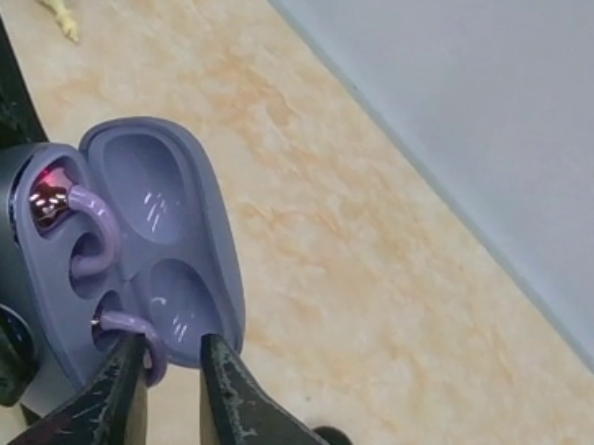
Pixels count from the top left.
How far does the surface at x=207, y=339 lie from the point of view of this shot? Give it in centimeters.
About 13.6 cm from the camera.

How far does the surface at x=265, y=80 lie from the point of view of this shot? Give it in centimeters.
About 59.2 cm from the camera.

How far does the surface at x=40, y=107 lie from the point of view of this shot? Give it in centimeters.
About 46.4 cm from the camera.

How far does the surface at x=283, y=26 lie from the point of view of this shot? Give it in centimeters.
About 63.1 cm from the camera.

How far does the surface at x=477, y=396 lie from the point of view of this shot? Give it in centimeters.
About 57.0 cm from the camera.

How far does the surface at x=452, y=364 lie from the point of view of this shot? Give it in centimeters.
About 57.0 cm from the camera.

